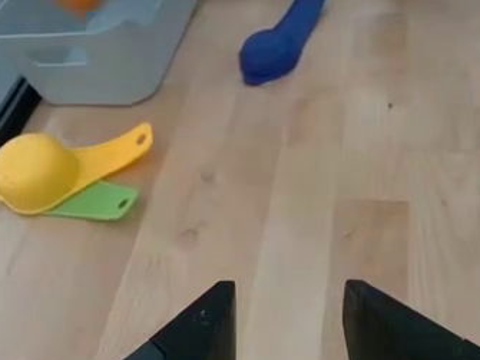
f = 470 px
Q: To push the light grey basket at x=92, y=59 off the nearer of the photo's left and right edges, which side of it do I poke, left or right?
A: Right
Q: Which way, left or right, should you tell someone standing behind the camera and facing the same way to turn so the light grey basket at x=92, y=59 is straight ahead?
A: Left
